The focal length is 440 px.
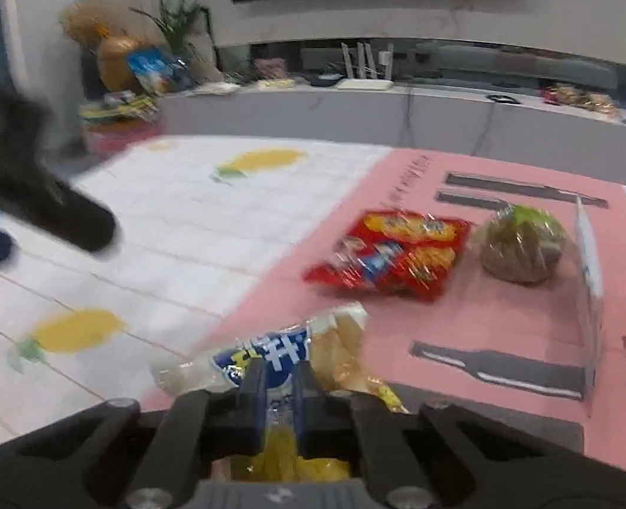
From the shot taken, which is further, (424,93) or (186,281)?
(424,93)

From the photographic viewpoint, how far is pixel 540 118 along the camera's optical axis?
124.8 cm

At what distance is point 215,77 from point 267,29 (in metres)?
0.338

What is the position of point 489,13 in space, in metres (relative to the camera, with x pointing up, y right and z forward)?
(0.880, 0.658, 1.360)

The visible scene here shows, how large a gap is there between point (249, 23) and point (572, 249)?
188.2cm

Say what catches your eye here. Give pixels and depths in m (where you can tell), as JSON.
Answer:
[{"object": "flat clear packet", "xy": [590, 277]}, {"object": "red snack bag", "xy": [392, 253], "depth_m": 0.263}, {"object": "green-brown wrapped snack", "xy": [525, 244], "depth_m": 0.245}, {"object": "clear bread packet", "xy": [288, 351]}]

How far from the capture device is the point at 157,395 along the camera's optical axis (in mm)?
207

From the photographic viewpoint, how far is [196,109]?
182.2 cm

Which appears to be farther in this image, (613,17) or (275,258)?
(613,17)

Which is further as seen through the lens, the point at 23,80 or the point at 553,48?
the point at 23,80

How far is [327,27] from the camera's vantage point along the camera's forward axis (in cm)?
166.6

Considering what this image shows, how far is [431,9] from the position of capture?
4.756ft

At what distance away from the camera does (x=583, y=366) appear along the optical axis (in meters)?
0.198

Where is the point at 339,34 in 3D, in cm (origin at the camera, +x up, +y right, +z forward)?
(90.1, 12.0, 166.4)

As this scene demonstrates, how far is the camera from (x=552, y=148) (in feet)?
4.178

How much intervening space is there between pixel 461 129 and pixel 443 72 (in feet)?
1.168

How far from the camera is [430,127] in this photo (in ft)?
4.703

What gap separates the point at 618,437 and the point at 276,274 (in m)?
0.231
